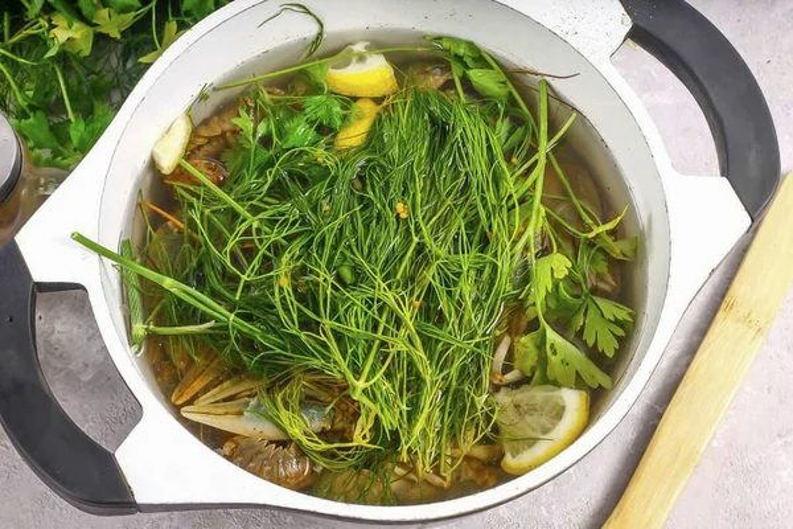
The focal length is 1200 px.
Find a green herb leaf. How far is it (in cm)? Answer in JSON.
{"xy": [571, 363], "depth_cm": 51.4}
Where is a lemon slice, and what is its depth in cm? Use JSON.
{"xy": [538, 423], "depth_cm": 50.9}
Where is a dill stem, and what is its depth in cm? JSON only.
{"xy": [539, 188], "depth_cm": 51.3}
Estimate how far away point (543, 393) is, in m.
0.514
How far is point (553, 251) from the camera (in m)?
0.518
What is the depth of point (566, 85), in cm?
53.4
